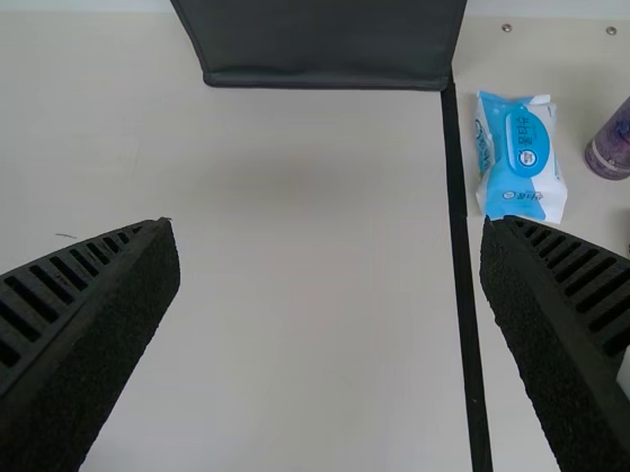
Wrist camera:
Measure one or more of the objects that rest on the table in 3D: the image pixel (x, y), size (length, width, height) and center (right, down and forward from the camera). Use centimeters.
1. blue wet wipes pack: [521, 174]; [13.3, 8.4, 5.9]; [21.1, -8.2, 44.6] cm

